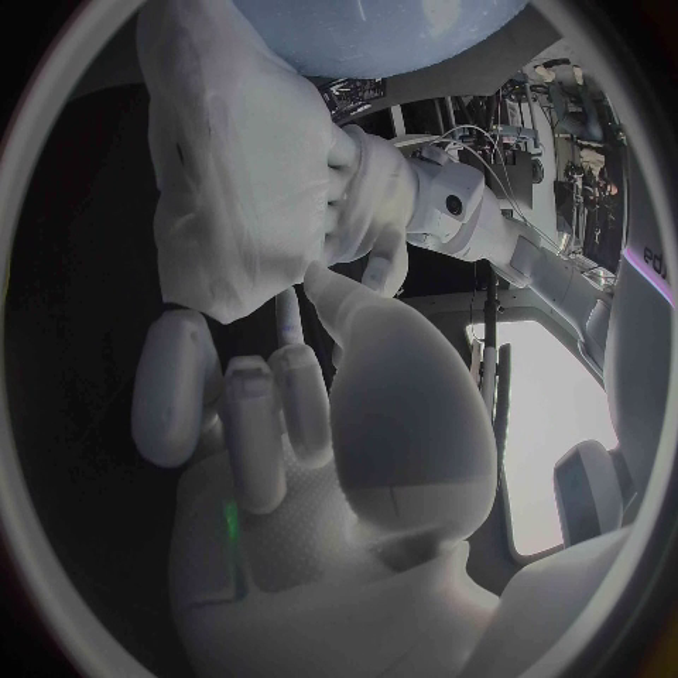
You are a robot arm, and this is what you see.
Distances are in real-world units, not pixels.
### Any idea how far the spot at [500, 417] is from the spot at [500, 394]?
~58 millimetres

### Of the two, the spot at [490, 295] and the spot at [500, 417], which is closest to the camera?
the spot at [500, 417]

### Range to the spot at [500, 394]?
~412 millimetres

